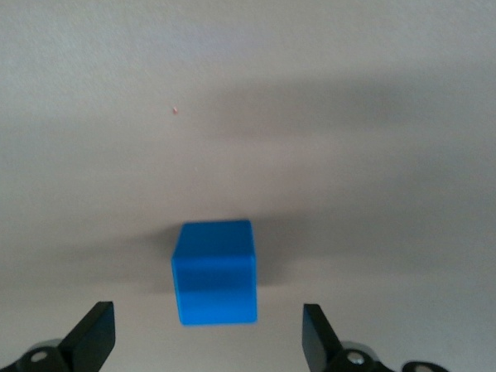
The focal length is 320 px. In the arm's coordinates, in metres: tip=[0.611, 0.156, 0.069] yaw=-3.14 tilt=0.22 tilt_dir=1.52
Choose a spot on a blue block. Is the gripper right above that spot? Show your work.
Blue block: pixel (213, 258)
Going straight down, the gripper lands at: (214, 283)
Error right in the image ~ -0.001 m
Error up in the image ~ 0.016 m
Image right, in the arm's axes = (cos(yaw), sin(yaw)) = (cos(-3.14), sin(-3.14)) = (-1.000, -0.002)
Image up, in the arm's axes = (-sin(yaw), cos(yaw)) = (0.002, -1.000)
Move = error right * image right + error up * image up = -0.001 * (-1.000, -0.002) + 0.016 * (0.002, -1.000) = (0.001, -0.016) m
Goal = tip + move = (0.611, 0.156) + (0.001, -0.016) = (0.612, 0.140) m
Distance to move = sqrt(0.001**2 + (-0.016)**2) = 0.016 m
Lined up (within 0.02 m)? 0.016 < 0.02, so yes
